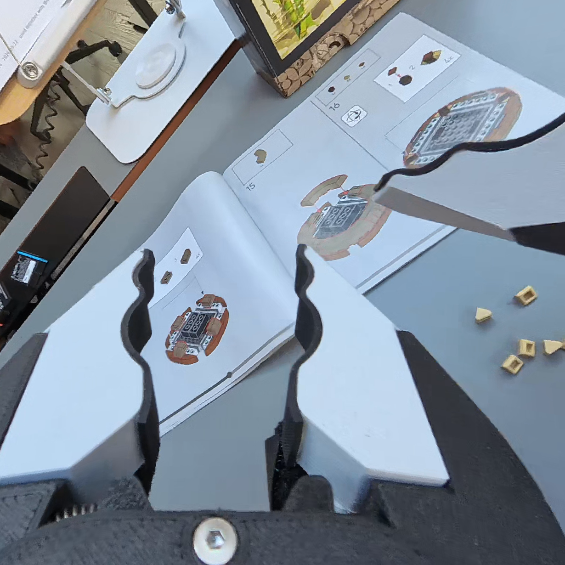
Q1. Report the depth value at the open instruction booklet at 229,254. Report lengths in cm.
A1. about 30.0 cm

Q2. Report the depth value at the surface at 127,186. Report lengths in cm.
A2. about 41.6 cm

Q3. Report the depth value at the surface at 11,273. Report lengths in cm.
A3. about 43.0 cm

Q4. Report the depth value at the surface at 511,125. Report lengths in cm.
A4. about 26.2 cm

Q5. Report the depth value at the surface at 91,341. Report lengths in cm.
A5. about 8.3 cm

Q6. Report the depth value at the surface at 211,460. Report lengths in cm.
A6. about 26.6 cm

